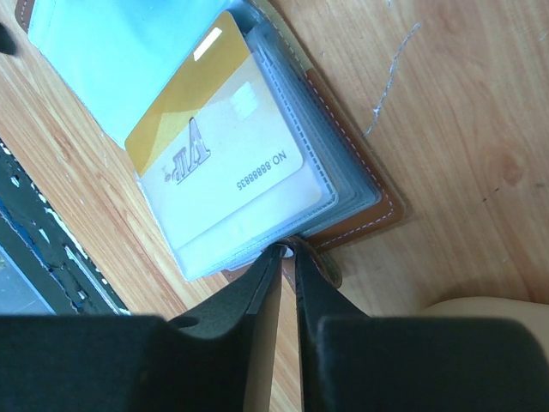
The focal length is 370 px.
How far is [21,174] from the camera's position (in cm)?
26.0

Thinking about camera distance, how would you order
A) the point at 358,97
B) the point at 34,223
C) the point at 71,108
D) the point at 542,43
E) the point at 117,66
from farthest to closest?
the point at 34,223 → the point at 71,108 → the point at 117,66 → the point at 358,97 → the point at 542,43

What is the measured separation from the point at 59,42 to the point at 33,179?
0.132 m

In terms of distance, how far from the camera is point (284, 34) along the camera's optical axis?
117 mm

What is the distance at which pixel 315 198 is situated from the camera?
112mm

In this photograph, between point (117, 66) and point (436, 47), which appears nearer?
point (436, 47)

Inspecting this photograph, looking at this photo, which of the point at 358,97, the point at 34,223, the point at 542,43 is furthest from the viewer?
the point at 34,223

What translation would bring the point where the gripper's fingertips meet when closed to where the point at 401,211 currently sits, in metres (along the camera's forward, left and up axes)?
(-0.027, -0.038, 0.017)

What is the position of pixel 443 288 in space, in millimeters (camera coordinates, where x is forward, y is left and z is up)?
(130, -61, -30)

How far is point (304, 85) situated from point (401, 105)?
30mm

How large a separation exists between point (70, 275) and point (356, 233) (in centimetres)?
25.7

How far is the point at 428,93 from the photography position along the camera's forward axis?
102mm

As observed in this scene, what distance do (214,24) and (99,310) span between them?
0.865 ft

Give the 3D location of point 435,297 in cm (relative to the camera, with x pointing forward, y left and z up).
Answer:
(13.3, -6.0, -3.4)

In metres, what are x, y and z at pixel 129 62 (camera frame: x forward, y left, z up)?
(0.142, 0.054, 0.054)

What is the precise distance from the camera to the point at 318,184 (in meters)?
0.110

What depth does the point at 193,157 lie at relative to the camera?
0.138 meters

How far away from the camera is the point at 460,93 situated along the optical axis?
0.098 m

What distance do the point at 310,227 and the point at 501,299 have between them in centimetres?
6.9

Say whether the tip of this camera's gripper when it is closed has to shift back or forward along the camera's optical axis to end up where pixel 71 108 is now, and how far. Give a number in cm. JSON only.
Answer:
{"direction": "forward", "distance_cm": 4.6}

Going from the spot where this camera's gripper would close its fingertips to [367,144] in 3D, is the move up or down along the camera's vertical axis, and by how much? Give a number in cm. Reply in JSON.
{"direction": "up", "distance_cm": 3.9}

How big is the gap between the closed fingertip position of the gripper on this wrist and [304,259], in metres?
0.027

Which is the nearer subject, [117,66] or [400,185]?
[400,185]

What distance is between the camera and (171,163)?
0.148 metres

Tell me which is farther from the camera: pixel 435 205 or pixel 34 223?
pixel 34 223

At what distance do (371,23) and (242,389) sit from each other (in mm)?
99

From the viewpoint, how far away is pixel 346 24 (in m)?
0.106
